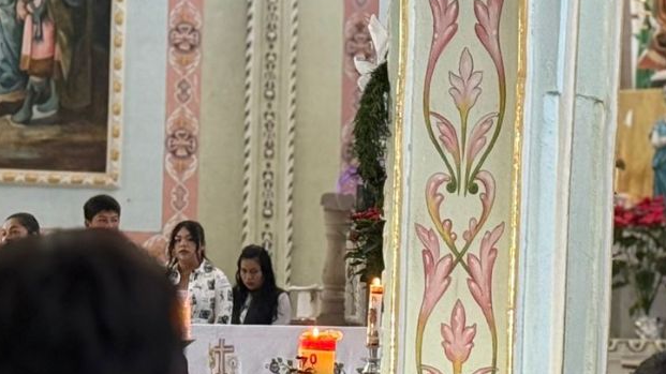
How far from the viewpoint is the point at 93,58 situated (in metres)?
15.1

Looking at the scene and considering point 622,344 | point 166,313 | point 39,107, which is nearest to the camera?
point 166,313

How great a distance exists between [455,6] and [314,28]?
10.3 metres

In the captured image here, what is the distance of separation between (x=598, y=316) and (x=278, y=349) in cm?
337

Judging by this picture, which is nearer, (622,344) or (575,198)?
(575,198)

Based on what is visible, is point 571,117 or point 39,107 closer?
point 571,117

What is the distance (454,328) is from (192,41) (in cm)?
1035

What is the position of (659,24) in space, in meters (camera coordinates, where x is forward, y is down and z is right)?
(14.34, -1.16, 2.31)

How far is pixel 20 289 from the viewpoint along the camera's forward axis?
1.60 metres

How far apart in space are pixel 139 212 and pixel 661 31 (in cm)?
404

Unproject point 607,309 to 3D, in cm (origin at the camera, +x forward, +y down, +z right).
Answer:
(538, 33, 73)

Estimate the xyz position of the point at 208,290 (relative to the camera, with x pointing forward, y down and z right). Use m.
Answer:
(8.65, 0.44, -0.53)

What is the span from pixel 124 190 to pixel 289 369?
6937 millimetres

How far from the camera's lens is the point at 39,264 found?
1607 mm

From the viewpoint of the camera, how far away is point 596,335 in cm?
523

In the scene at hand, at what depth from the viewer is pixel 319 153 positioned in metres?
15.4

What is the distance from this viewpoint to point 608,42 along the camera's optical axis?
5.35 metres

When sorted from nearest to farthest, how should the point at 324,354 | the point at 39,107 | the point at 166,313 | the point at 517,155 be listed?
1. the point at 166,313
2. the point at 517,155
3. the point at 324,354
4. the point at 39,107

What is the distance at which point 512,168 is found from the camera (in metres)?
5.13

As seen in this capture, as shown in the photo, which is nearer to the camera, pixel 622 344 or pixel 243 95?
pixel 622 344

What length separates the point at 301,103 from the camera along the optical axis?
1546 cm

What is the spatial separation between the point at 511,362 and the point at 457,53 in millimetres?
805

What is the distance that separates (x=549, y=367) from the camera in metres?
5.12
